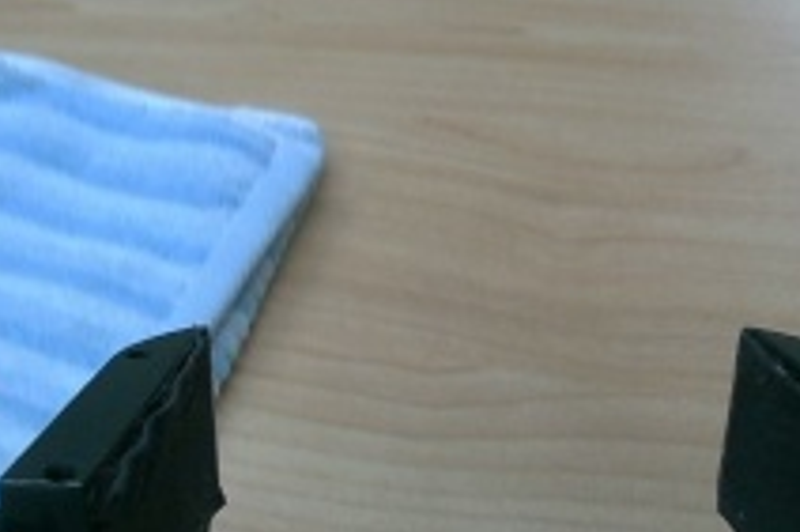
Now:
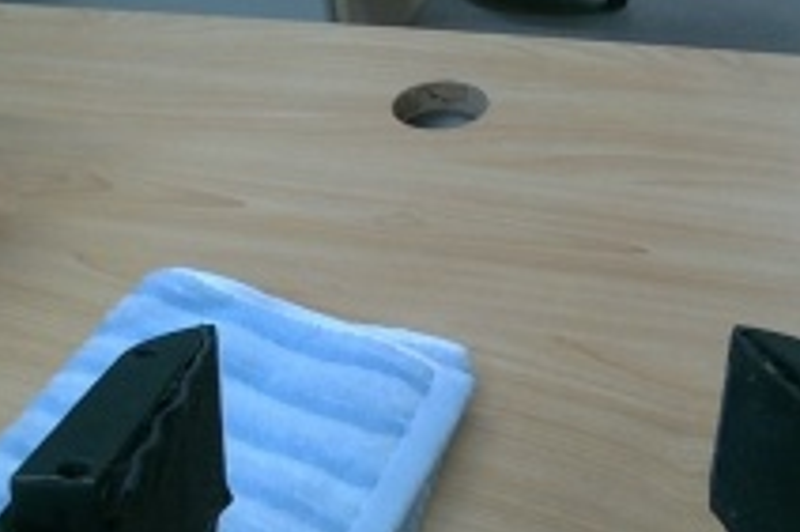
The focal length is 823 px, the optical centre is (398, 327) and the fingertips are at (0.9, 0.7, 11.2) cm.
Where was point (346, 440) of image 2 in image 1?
[174, 219]
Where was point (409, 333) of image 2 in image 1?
[252, 111]
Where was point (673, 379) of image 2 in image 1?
[551, 151]
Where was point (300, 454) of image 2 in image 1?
[119, 237]
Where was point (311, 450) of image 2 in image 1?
[132, 232]
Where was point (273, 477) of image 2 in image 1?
[86, 260]
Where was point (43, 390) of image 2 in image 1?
out of view
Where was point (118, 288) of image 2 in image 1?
out of view
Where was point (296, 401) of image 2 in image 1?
[117, 186]
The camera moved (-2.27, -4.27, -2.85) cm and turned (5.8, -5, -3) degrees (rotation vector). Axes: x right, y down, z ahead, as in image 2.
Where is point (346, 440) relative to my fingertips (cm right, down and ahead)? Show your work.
Same point in image 1: (174, 219)
Lens distortion: small
With the camera's turn undone = (174, 219) rotated by (-5.8, 5, 3) degrees = (255, 295)
Shift in y = 295 - 440 = -145 px
Pixels from centre = 295 - 327 = -32 px
Depth = (focal length * move down - pixels from centre * move ahead) / shift = (823 * (-4.27) - (-32) * (-2.85)) / (-145) = (-3514.21 - 91.2) / (-145) = -3605.41 / (-145) = 24.9 cm
Right of the camera = (x - centre x) * depth / focal length = (346 - 398) * 24.9 / 823 = -1.6 cm
Down from the camera = (y - centre y) * depth / focal length = (440 - 327) * 24.9 / 823 = 3.4 cm
Offset = (right, down, depth) - fingertips = (-1.6, 3.4, 24.9) - (0.9, 0.7, 11.2) = (-2.5, 2.7, 13.7) cm
Would the fingertips close on that exact spot? no
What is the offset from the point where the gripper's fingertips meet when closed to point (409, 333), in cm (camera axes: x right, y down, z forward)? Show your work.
Same point in image 1: (252, 111)
Lens distortion: small
With the camera's turn undone = (252, 111) rotated by (-5.8, 5, 3) degrees = (336, 195)
Shift in y = 195 - 333 = -138 px
Pixels from centre = 195 - 327 = -132 px
Depth = (focal length * move down - pixels from centre * move ahead) / shift = (823 * (-4.27) - (-132) * (-2.85)) / (-138) = (-3514.21 - 376.2) / (-138) = -3890.41 / (-138) = 28.2 cm
Right of the camera = (x - centre x) * depth / focal length = (409 - 398) * 28.2 / 823 = 0.4 cm
Down from the camera = (y - centre y) * depth / focal length = (333 - 327) * 28.2 / 823 = 0.2 cm
Offset = (right, down, depth) - fingertips = (0.4, 0.2, 28.2) - (0.9, 0.7, 11.2) = (-0.5, -0.5, 17.0) cm
Would the fingertips close on that exact spot? no
